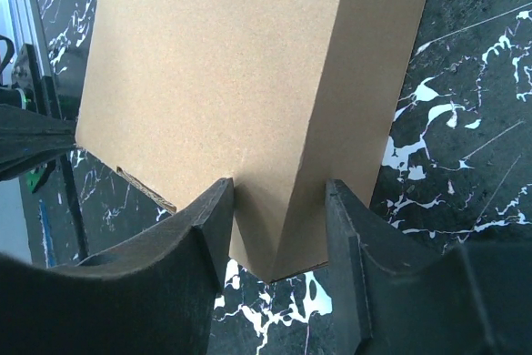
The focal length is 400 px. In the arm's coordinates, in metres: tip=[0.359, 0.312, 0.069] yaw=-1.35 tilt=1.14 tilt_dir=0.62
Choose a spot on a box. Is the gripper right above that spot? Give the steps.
Box: pixel (260, 9)
Going straight down, the gripper lands at: (279, 187)
Gap right in the picture ~ -0.002 m
Gap up in the picture ~ 0.068 m
Picture right, in the arm's axes = (cos(yaw), sin(yaw)) = (cos(-1.35), sin(-1.35)) = (0.219, -0.976)
Picture up, in the arm's axes = (-sin(yaw), cos(yaw)) = (0.976, 0.219)
Move = gap right * picture right + gap up * picture up = -0.002 * (0.219, -0.976) + 0.068 * (0.976, 0.219) = (0.066, 0.017) m
Target = tip + move = (0.359, 0.312) + (0.066, 0.017) = (0.425, 0.329) m
Distance to move = sqrt(0.066**2 + 0.017**2) = 0.068 m
Lined up (within 0.02 m)? 0.068 >= 0.02, so no
